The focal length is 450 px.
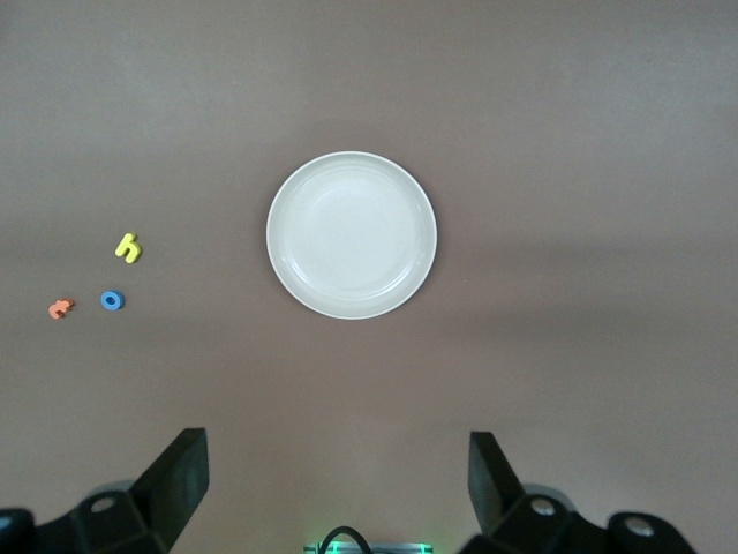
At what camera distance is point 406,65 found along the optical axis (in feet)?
1.609

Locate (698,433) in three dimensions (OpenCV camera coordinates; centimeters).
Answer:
(44.6, 21.1, 60.3)

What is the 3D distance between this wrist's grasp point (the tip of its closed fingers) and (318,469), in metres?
0.520

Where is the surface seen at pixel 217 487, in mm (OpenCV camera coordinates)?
(-226, 305, 648)

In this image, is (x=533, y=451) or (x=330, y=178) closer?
(x=330, y=178)

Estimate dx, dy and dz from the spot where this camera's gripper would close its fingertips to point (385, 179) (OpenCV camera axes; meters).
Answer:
(0.027, -0.174, 0.350)

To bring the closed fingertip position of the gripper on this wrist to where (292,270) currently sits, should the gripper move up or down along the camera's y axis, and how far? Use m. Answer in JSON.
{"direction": "up", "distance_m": 0.070}

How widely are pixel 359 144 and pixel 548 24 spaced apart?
241 mm

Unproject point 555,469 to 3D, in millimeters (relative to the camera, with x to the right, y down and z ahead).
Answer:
(259, 268, 625)

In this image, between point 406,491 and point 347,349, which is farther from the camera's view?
point 406,491

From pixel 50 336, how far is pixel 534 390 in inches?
25.51

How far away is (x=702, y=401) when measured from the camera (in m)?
0.591

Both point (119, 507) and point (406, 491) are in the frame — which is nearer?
point (119, 507)

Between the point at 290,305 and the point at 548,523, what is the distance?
493 mm

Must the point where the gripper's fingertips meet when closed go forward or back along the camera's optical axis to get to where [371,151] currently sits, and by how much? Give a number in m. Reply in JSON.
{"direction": "forward", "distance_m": 0.353}

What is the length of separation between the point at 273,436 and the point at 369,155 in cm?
40.3

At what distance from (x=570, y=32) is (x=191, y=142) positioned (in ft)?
1.441

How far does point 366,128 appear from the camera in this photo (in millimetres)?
509

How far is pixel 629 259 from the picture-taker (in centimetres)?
54.4

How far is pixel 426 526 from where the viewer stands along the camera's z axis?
65.9cm

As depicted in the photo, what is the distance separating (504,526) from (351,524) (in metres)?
0.644

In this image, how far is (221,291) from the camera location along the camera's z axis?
0.566 m

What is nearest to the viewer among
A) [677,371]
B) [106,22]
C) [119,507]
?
[119,507]

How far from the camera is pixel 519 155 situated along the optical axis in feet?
1.689

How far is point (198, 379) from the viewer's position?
60.1 centimetres

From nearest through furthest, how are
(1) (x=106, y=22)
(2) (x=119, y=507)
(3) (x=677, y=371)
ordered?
(2) (x=119, y=507)
(1) (x=106, y=22)
(3) (x=677, y=371)

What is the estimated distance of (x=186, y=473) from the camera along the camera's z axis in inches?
5.13
